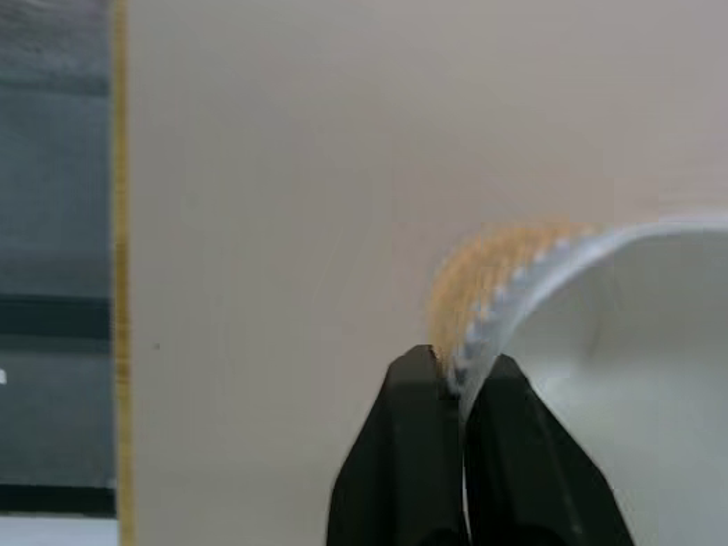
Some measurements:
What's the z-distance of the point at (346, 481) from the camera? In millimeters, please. 63 mm.
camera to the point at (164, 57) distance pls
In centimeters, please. 15.1 cm.
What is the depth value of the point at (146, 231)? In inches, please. 6.3 in.
